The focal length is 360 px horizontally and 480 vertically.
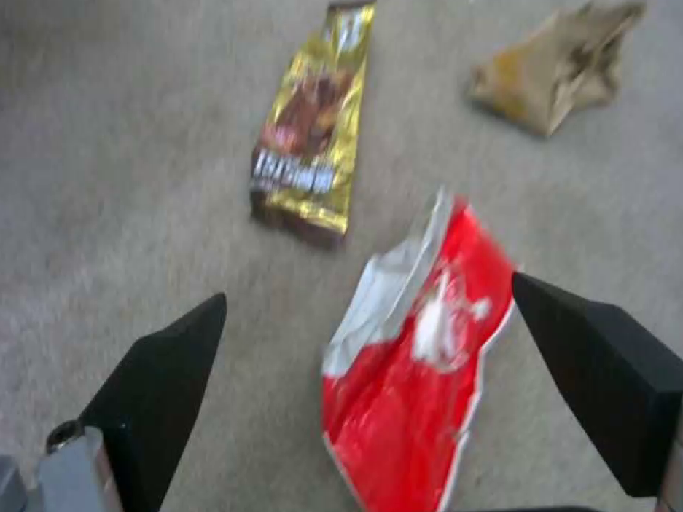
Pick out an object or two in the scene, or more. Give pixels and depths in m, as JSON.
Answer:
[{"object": "yellow-brown wrapper", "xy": [313, 141], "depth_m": 0.283}, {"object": "crumpled tan wrapper", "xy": [560, 64], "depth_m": 0.351}]

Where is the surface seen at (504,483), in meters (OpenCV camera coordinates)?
(0.097, 0.101, 0.212)

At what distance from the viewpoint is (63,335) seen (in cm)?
20.4

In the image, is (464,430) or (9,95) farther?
(9,95)

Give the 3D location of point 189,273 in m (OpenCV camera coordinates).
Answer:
(-0.099, 0.008, 0.232)

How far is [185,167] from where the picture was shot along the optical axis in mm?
267

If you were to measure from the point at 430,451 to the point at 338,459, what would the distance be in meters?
0.050

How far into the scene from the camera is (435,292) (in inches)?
8.37

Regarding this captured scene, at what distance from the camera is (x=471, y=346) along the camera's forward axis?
214mm

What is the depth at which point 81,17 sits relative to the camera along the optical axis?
1.032 feet

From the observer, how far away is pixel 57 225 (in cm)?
23.1

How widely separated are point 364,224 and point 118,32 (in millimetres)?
256

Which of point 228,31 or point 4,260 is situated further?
point 228,31

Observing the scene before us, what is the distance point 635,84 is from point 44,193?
599mm

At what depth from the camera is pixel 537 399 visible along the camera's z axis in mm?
237

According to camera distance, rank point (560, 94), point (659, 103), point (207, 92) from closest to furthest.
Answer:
1. point (207, 92)
2. point (560, 94)
3. point (659, 103)

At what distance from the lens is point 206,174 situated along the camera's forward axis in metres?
0.267
